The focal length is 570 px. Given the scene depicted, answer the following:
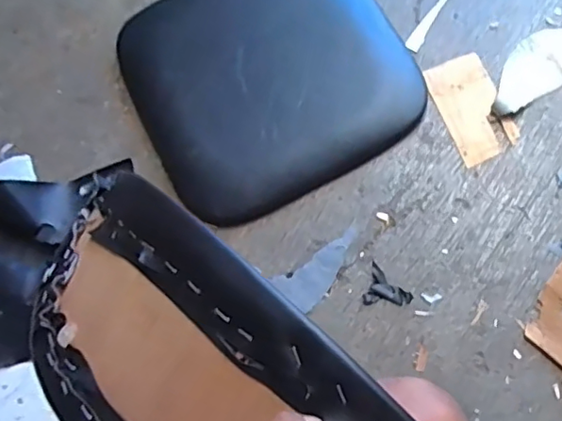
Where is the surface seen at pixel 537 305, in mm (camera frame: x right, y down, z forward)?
(312, 115, 646)

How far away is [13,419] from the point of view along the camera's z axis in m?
0.738

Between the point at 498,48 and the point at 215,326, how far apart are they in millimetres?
634

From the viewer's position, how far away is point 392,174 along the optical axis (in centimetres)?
75.8

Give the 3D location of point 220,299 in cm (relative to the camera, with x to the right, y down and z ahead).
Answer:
(-3.4, 5.4, 35.0)

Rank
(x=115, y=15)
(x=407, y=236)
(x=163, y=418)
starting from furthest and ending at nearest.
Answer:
(x=115, y=15), (x=407, y=236), (x=163, y=418)

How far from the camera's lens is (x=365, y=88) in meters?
0.792

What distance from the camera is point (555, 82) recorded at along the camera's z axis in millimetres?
750

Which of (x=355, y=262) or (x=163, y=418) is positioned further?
(x=355, y=262)

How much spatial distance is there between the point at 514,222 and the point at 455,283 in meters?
0.110

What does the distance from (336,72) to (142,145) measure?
0.284 m

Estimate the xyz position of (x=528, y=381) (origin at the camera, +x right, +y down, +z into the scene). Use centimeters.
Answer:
(29.0, 20.1, 61.4)

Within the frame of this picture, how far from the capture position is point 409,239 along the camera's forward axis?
721mm

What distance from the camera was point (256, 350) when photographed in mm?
330

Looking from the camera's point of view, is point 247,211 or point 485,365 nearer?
point 485,365

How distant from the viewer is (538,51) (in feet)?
2.520

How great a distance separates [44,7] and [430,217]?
65.5cm

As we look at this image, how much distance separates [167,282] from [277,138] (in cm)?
43.9

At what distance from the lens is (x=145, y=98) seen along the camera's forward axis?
876mm

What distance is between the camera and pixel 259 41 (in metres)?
0.829

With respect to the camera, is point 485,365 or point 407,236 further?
point 407,236

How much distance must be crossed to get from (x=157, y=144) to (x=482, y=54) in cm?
46.7

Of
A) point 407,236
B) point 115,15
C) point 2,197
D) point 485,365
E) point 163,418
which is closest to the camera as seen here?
point 163,418
